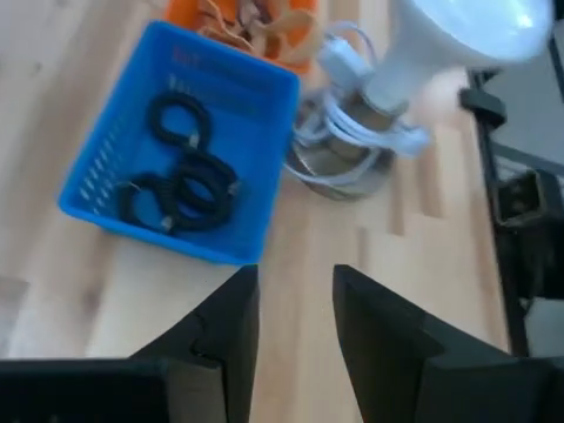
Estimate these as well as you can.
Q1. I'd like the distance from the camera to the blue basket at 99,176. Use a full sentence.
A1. The depth of the blue basket at 99,176 is 23.6cm.

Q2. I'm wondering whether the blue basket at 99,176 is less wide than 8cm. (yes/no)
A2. No.

